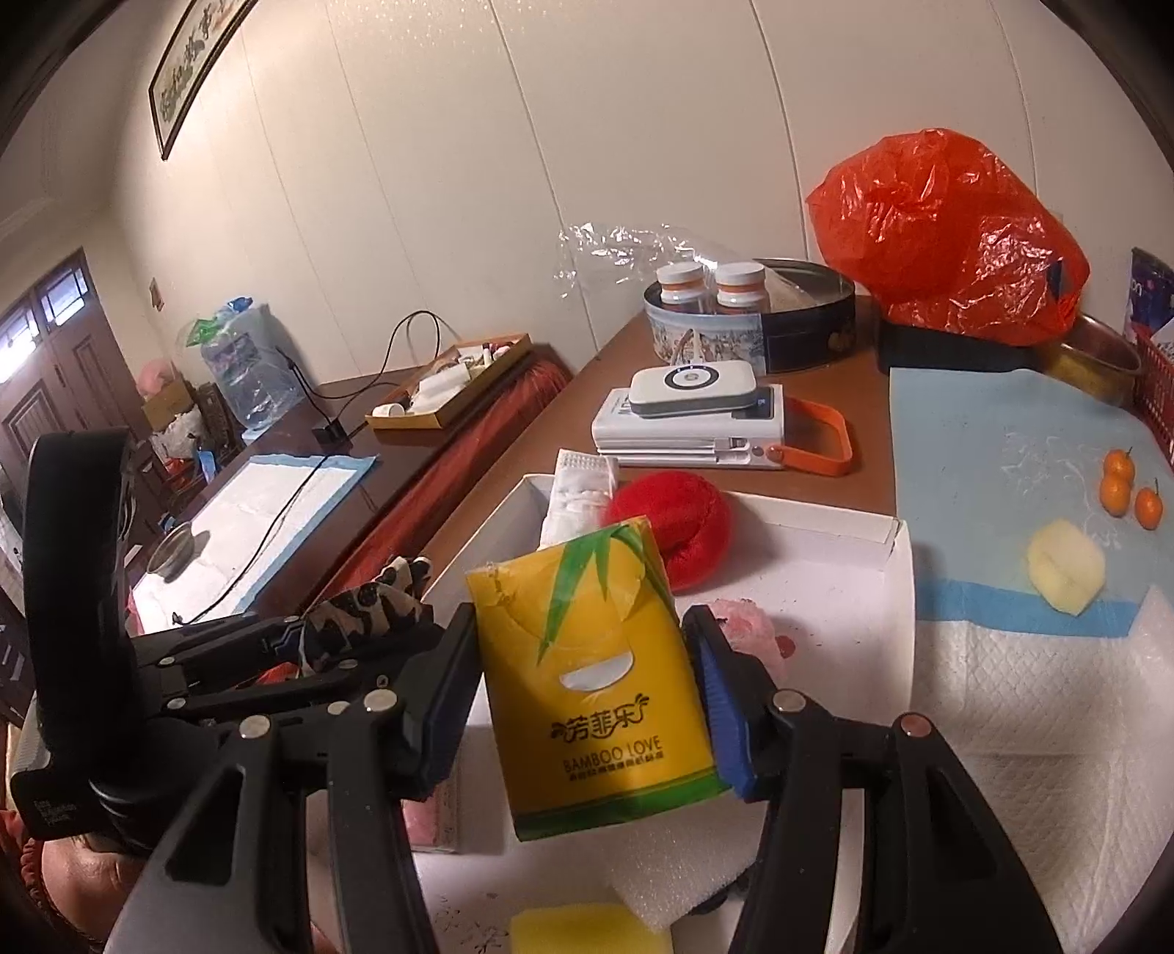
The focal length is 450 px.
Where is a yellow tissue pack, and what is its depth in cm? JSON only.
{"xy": [593, 682], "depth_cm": 9.7}
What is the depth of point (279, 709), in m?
0.099
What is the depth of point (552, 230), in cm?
68.6
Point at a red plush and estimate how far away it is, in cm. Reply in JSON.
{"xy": [671, 525], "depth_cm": 22.8}
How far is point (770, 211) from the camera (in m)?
0.518
